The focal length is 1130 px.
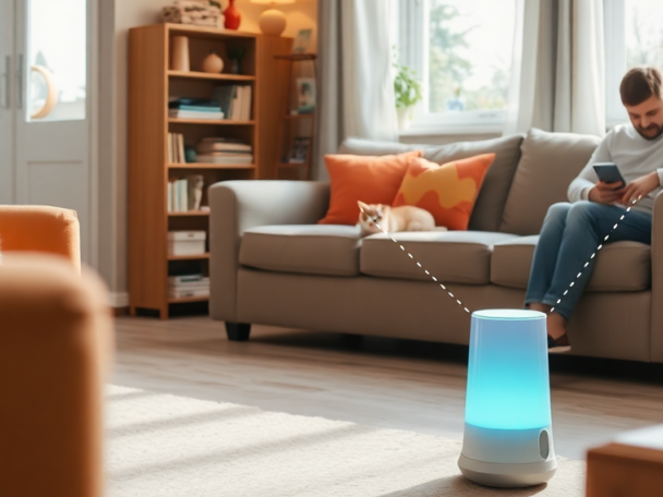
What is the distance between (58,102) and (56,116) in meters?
0.07

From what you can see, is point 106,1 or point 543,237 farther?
point 106,1

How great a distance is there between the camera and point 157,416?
290 cm

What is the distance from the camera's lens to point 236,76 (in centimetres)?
562

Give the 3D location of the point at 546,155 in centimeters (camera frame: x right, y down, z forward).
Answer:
(82, -36, 434)

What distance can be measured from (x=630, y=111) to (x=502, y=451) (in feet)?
6.09

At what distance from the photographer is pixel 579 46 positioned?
4661 mm

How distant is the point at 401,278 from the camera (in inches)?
159

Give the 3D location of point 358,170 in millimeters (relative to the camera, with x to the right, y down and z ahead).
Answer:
(110, -323, 4673)

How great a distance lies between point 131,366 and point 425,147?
1.76 meters

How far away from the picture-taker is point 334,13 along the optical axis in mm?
5485

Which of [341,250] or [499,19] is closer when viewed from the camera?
[341,250]

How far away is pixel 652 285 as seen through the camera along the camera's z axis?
3459 millimetres

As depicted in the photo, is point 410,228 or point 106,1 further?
point 106,1

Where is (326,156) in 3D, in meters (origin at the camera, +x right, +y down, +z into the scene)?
(-0.02, -0.39, 4.75)

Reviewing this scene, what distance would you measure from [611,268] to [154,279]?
103 inches

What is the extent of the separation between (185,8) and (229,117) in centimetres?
58

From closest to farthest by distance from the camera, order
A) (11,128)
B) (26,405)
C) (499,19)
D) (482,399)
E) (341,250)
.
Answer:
(26,405)
(482,399)
(341,250)
(499,19)
(11,128)

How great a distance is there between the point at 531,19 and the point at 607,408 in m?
2.19

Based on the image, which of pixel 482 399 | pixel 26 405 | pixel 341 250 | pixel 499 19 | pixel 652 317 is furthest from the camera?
pixel 499 19

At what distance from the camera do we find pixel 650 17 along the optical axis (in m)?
4.77

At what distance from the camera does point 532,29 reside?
4774 millimetres

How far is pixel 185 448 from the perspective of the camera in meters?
2.54
